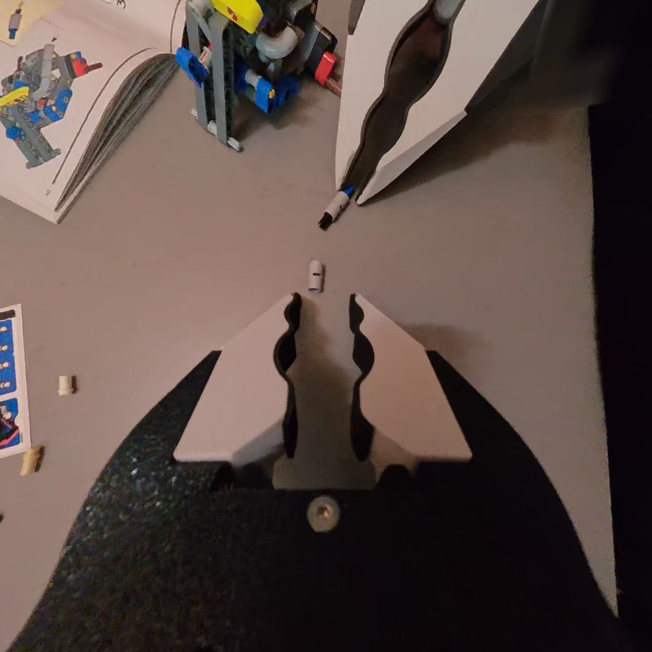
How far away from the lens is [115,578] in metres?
0.042

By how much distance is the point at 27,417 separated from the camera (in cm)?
14.2

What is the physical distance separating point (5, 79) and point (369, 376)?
0.890 feet

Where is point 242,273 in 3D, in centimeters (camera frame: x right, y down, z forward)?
(-4.8, -3.0, 15.9)

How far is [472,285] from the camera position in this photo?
16.0 cm

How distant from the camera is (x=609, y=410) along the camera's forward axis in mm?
146

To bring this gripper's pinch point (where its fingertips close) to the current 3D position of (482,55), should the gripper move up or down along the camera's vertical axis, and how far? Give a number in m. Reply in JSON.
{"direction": "up", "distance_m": 0.101}

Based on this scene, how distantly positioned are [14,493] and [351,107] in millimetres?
254

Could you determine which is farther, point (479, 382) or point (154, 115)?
point (154, 115)

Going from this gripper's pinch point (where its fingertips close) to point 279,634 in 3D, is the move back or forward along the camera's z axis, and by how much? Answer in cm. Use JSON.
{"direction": "back", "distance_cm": 11.5}

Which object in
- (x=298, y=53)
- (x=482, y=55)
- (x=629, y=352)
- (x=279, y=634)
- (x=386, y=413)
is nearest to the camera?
(x=279, y=634)

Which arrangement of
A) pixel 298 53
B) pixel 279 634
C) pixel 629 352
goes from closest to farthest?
pixel 279 634 → pixel 629 352 → pixel 298 53

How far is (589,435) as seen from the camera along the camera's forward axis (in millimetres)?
145

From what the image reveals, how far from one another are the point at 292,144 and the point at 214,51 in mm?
56

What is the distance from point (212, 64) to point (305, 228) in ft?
0.298

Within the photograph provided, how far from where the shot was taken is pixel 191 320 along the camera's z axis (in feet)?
0.503

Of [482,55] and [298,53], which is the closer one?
[482,55]

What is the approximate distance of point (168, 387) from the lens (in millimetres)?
146

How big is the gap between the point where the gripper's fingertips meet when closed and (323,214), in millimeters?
55

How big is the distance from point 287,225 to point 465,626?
0.553 feet

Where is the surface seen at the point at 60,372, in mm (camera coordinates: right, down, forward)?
(-142, 25, 147)

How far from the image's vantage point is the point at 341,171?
0.508 feet

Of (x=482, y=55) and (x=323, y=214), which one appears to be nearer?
(x=482, y=55)

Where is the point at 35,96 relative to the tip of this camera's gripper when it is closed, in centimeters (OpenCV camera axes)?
(-17.1, -12.1, 0.8)

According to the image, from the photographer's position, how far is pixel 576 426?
0.478 feet

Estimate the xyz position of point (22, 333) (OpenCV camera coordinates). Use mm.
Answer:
(-166, 4, 150)

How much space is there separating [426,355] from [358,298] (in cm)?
4.5
